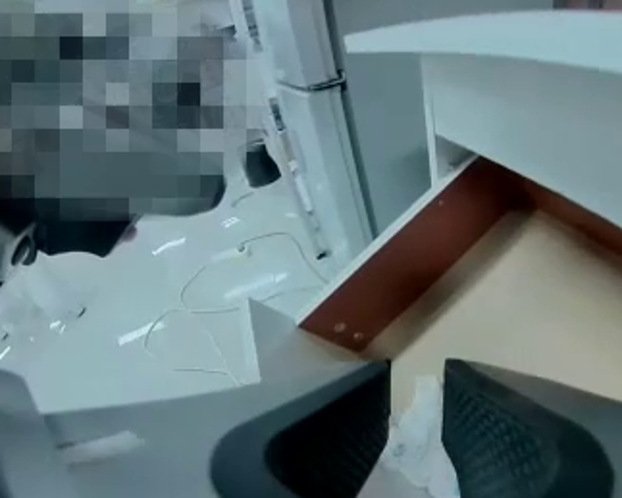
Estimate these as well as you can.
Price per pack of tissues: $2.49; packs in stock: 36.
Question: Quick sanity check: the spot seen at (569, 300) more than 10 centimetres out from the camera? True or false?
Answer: True

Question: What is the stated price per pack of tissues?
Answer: The stated price is $2.49 per pack.

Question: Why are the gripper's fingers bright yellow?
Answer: They are not yellow; they are dark grey or black.

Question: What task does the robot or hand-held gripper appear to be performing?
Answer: The gripper appears to be holding a crumpled whitish item at an open drawer.

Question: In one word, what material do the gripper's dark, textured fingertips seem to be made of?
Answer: Rubber

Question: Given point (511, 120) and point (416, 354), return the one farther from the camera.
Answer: Point (416, 354)

